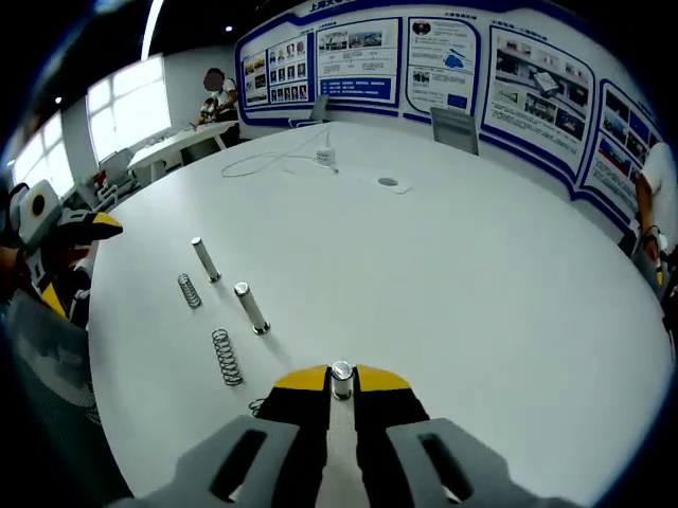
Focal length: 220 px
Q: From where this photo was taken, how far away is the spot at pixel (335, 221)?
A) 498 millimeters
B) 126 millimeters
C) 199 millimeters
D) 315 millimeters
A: D
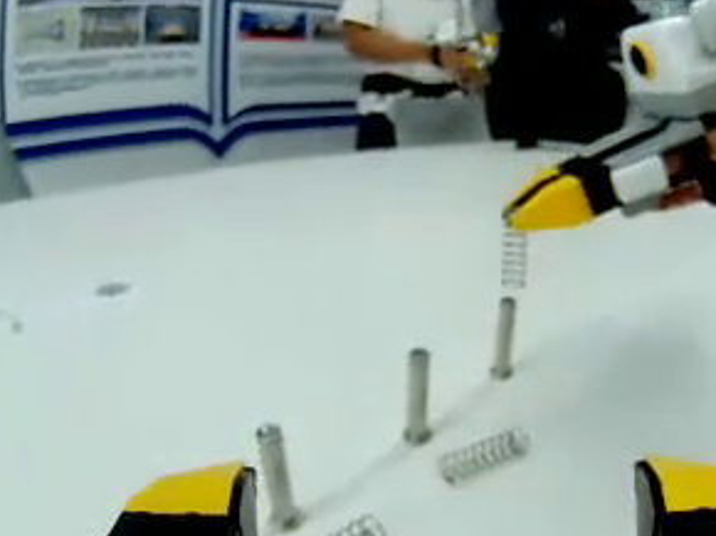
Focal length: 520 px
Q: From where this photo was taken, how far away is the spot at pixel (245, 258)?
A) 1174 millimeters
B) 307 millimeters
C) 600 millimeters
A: C
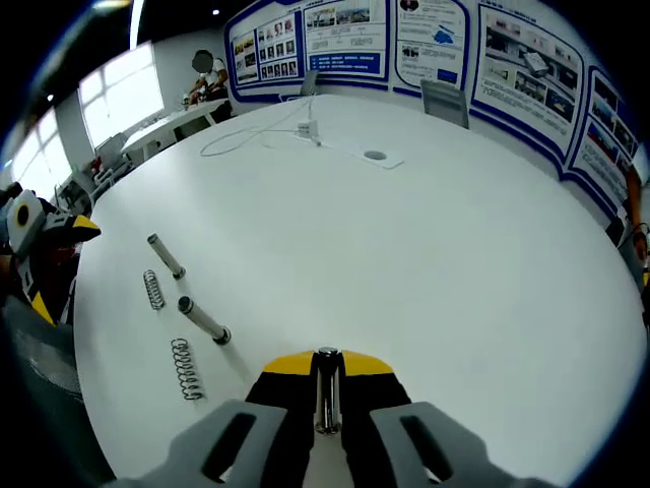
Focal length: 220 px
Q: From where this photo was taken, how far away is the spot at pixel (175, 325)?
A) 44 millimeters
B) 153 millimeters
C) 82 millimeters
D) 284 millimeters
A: B
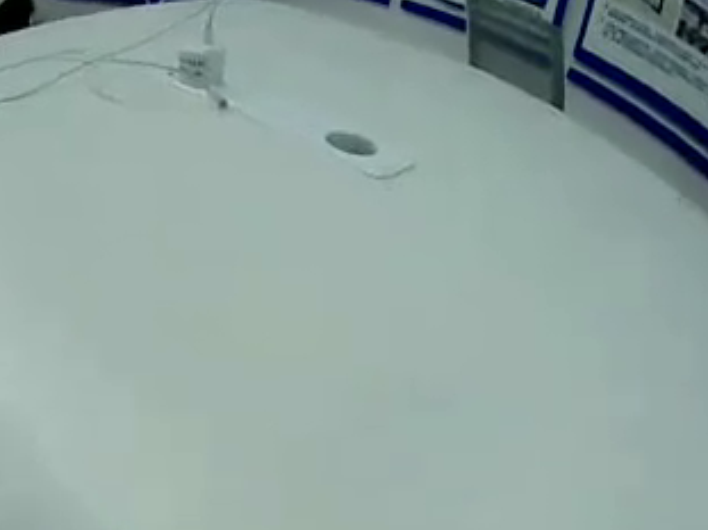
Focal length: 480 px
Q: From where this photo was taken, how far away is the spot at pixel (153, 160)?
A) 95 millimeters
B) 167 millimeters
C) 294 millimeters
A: C
